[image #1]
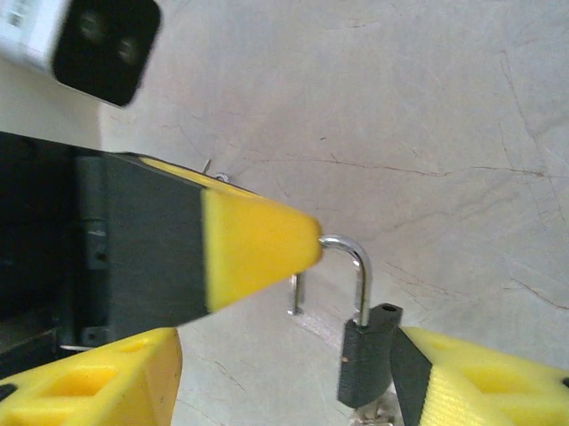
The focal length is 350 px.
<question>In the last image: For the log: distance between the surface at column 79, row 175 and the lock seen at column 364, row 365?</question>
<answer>Roughly 112 mm</answer>
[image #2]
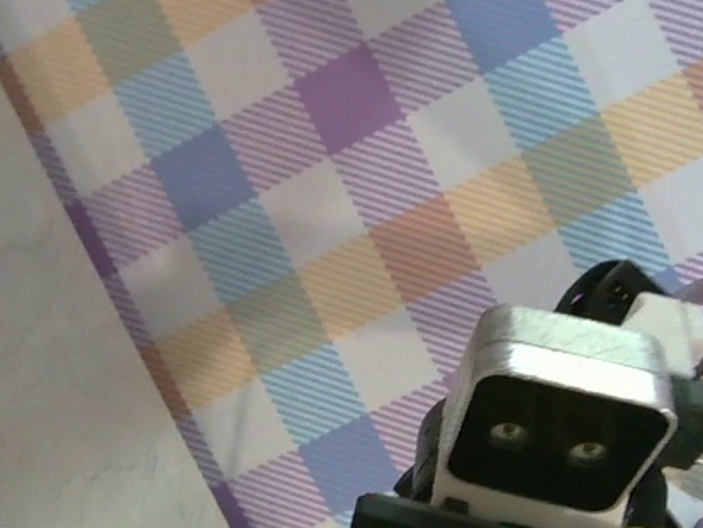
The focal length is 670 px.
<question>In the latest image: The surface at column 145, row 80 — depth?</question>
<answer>Roughly 723 mm</answer>
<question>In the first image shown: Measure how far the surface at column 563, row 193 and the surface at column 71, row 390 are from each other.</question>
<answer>Roughly 173 mm</answer>
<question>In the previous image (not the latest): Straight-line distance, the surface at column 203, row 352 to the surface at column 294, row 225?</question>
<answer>Roughly 191 mm</answer>
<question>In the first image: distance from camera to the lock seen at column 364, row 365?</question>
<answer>Roughly 119 mm</answer>
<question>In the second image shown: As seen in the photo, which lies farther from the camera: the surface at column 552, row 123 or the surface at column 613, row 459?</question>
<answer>The surface at column 552, row 123</answer>
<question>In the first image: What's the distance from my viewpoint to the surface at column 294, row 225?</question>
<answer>Roughly 108 mm</answer>
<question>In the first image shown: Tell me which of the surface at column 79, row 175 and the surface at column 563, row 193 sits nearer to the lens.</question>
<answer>The surface at column 79, row 175</answer>
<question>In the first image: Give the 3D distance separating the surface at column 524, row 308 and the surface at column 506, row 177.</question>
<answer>Roughly 55 mm</answer>
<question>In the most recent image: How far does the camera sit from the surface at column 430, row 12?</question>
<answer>Roughly 712 mm</answer>
